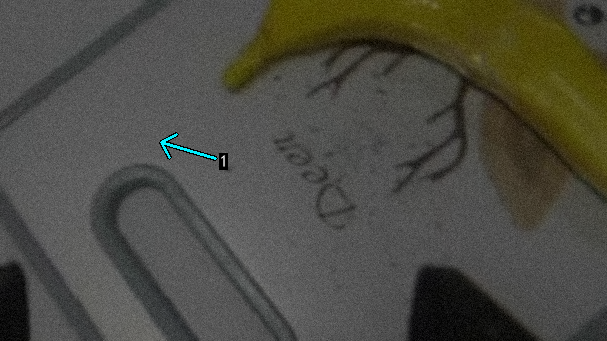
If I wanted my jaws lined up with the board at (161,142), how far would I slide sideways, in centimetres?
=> left: 2.1 centimeters
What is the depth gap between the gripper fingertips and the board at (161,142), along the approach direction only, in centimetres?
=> 24.9 centimeters
